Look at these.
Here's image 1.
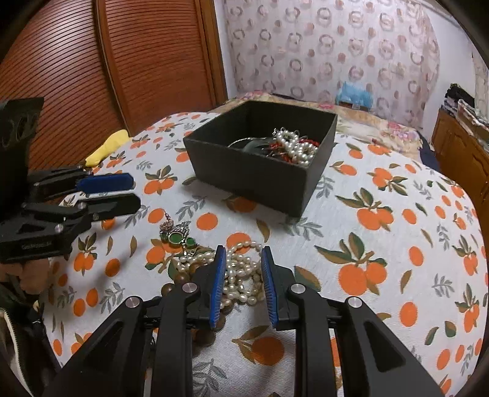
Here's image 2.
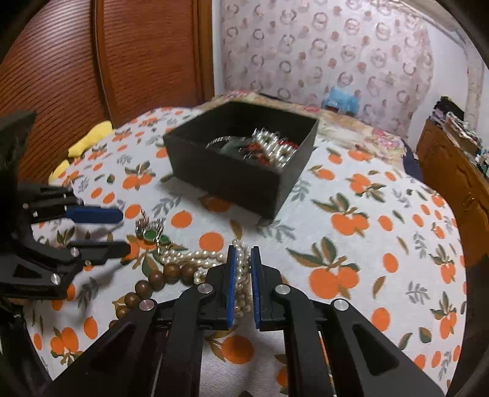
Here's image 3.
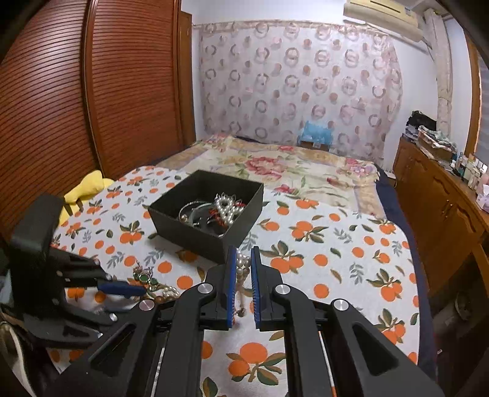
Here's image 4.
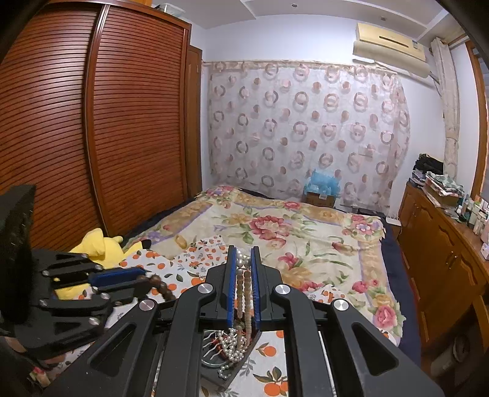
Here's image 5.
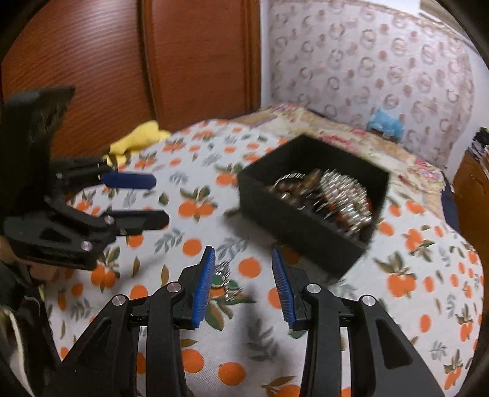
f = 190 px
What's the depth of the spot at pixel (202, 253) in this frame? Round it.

Approx. 18 cm.

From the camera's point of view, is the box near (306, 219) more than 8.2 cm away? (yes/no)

Yes.

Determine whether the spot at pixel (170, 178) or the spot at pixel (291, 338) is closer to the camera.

The spot at pixel (291, 338).

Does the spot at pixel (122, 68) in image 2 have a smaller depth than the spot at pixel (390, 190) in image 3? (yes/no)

Yes.

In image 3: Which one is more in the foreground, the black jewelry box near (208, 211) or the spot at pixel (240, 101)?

The black jewelry box near (208, 211).

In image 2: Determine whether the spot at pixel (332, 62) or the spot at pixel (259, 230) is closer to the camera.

The spot at pixel (259, 230).

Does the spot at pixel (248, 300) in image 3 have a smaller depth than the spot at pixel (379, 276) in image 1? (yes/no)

No.

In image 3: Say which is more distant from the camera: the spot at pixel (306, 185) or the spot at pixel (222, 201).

The spot at pixel (306, 185).

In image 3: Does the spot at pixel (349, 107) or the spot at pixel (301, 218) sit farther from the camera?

The spot at pixel (349, 107).

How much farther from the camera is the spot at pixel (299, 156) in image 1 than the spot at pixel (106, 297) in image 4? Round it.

7 cm.

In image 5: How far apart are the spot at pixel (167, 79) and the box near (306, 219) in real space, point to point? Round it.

Approx. 93 cm.

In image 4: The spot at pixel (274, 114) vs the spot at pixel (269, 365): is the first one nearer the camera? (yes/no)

No.

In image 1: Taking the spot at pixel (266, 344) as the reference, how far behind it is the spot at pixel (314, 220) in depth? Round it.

Approx. 6 cm.

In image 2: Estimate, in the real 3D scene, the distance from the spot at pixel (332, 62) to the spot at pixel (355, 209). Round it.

Approx. 196 cm.

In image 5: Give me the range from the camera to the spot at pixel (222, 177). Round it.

Approx. 26 cm.

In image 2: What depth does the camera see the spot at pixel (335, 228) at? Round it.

Approx. 16 cm.

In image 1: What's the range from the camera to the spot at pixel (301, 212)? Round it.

Approx. 16 cm.

